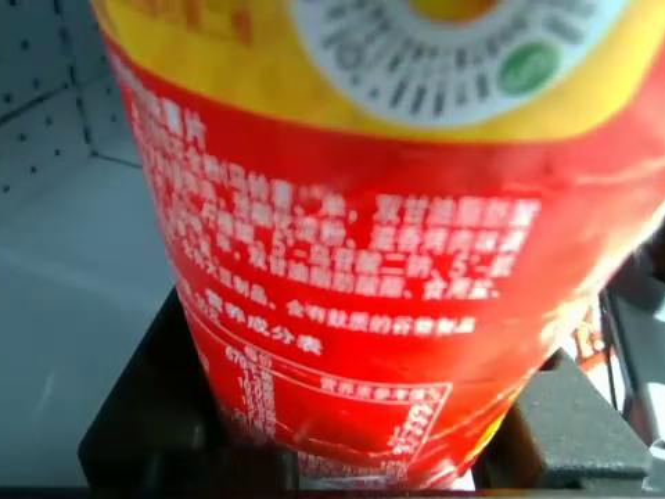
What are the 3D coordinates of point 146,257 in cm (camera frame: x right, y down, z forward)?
(-11.8, 0.5, 27.7)

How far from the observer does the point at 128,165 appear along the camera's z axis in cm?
35.1

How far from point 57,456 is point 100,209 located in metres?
0.17

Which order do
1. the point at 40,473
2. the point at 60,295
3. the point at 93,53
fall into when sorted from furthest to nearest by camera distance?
the point at 93,53
the point at 60,295
the point at 40,473

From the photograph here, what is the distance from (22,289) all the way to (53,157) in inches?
4.78

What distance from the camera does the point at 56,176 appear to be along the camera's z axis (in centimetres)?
32.2

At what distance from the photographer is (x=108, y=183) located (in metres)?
0.33

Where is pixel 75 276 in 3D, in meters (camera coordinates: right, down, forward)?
(-0.151, 0.016, 0.254)

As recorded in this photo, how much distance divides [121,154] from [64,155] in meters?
0.04

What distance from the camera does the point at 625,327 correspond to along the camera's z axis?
44.5cm

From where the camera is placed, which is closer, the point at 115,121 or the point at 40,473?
the point at 40,473

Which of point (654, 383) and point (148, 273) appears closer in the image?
point (148, 273)

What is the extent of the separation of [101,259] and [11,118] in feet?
0.37

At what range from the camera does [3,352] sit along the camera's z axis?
0.21 meters

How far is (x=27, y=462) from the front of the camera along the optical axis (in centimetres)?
17.6

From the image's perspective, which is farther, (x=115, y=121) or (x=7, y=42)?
(x=115, y=121)

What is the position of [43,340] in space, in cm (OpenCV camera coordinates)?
(-14.8, 4.7, 22.0)

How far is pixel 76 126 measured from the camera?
335 mm

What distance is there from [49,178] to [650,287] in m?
0.54

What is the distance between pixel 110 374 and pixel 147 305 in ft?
0.15

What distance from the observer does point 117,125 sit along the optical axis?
15.02 inches

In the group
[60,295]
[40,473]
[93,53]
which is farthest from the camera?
[93,53]

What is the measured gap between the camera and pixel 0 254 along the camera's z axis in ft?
0.85
